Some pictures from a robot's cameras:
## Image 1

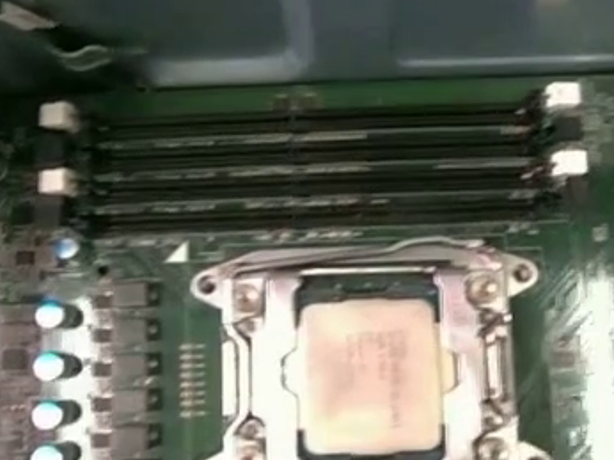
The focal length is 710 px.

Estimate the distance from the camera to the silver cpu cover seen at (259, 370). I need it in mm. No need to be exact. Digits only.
201

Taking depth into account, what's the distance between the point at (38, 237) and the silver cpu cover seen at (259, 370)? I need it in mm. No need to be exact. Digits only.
80

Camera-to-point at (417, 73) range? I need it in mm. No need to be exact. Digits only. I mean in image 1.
221

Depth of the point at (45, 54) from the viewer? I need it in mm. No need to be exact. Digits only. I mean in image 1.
205

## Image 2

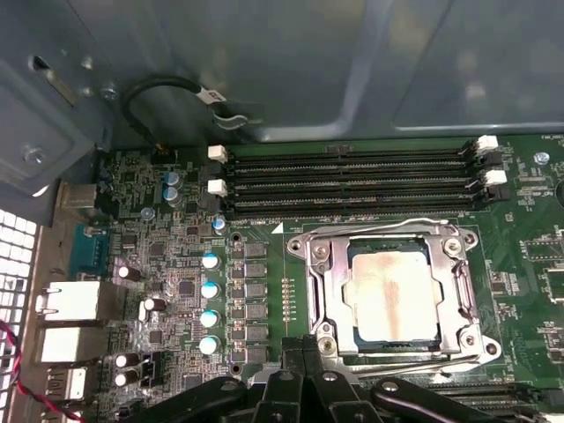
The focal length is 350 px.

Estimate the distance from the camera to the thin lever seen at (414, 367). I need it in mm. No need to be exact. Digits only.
167

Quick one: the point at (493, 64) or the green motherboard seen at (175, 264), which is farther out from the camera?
green motherboard seen at (175, 264)

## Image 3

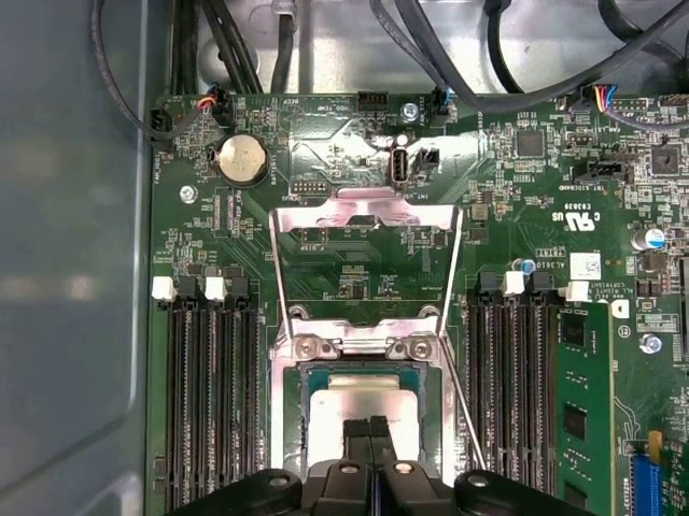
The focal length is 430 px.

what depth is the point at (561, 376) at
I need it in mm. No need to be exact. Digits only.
166

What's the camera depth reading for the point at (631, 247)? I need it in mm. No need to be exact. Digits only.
180

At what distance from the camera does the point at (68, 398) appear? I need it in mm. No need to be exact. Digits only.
132

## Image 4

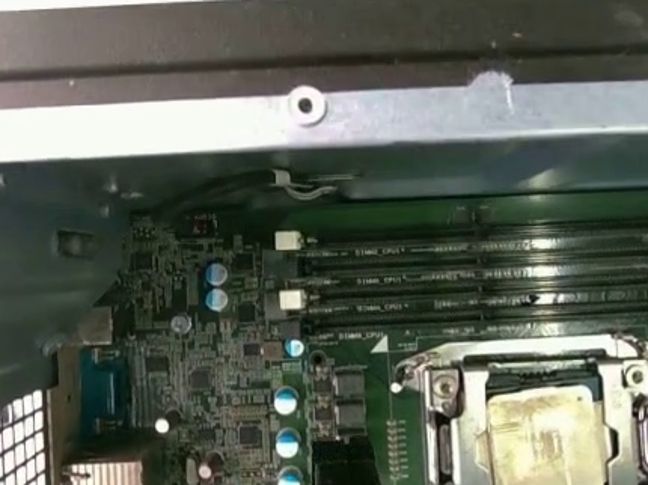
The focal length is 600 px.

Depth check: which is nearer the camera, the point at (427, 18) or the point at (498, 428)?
point at (427, 18)

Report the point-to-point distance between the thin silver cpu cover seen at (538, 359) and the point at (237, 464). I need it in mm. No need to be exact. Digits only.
115

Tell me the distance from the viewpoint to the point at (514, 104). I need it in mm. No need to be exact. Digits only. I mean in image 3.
175

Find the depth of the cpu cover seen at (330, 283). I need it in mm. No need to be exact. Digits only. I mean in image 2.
177

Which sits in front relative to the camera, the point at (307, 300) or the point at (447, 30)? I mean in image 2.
point at (447, 30)

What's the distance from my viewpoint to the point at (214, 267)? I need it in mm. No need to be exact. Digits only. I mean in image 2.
179

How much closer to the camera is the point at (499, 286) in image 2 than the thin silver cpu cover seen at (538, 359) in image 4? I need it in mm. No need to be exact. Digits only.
38

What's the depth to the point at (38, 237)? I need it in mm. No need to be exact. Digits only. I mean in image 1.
218

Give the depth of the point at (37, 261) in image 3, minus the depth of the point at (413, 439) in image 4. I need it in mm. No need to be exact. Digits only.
-100

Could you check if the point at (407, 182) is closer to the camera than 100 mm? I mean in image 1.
nope

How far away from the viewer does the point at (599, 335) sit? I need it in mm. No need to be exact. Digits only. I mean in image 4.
220

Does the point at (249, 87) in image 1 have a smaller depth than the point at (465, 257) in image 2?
nope

